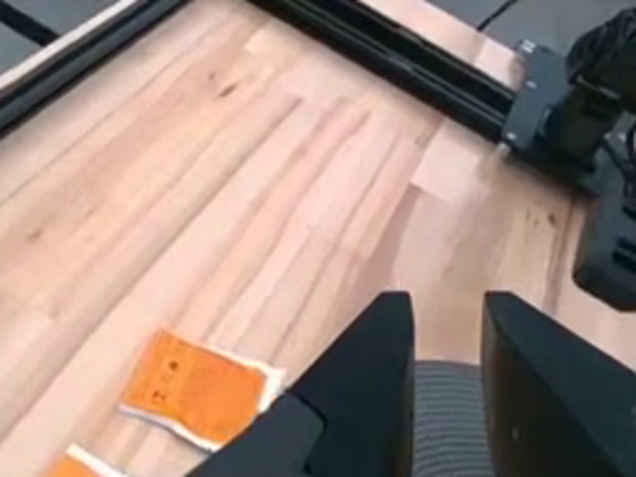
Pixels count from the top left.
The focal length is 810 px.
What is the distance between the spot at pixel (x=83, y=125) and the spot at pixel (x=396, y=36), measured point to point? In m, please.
0.335 m

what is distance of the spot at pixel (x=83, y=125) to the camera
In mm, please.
571 mm

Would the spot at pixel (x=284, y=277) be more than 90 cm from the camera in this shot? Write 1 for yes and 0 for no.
0

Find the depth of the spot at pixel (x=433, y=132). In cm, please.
72.0 cm

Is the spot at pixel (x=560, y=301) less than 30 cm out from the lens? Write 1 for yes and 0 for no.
0

